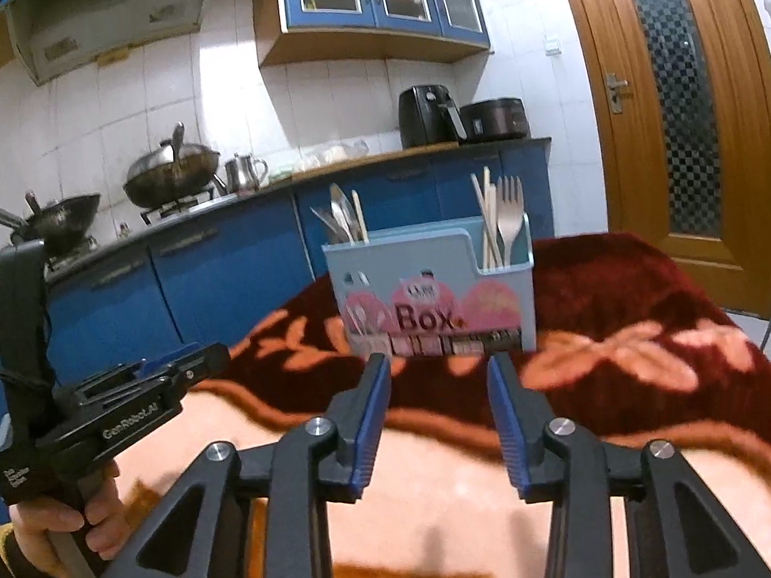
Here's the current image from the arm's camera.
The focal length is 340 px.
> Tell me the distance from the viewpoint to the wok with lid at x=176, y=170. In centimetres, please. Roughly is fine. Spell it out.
Sixty-five centimetres
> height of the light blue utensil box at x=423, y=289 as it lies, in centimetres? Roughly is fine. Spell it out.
Eleven centimetres
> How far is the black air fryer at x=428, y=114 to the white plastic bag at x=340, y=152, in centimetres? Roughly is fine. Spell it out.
Forty-two centimetres
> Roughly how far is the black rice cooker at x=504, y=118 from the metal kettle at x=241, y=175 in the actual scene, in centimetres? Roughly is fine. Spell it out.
One hundred eleven centimetres
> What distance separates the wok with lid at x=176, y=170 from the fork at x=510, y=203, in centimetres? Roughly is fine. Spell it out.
Eighty-two centimetres
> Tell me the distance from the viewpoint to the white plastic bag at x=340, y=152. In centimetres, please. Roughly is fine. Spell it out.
One hundred five centimetres
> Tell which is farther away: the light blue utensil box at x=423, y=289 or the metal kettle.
The metal kettle
